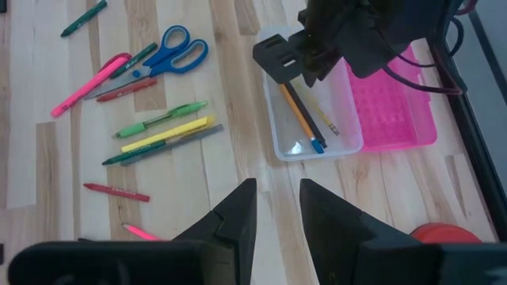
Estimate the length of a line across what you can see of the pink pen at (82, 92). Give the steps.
Actual size ~ 13.2 cm
Edge pixels: (53, 116), (126, 56)
Size in pixels = sqrt((126 - 53)**2 + (116 - 56)**2) = 94 px
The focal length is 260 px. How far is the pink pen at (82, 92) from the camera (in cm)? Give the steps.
Distance = focal length * actual size / size in pixels = 260 * 13.2 / 94 = 36.5 cm
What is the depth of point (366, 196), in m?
0.398
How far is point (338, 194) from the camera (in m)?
0.393
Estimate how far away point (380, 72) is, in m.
0.451
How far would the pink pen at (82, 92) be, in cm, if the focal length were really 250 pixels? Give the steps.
Distance = focal length * actual size / size in pixels = 250 * 13.2 / 94 = 35.1 cm
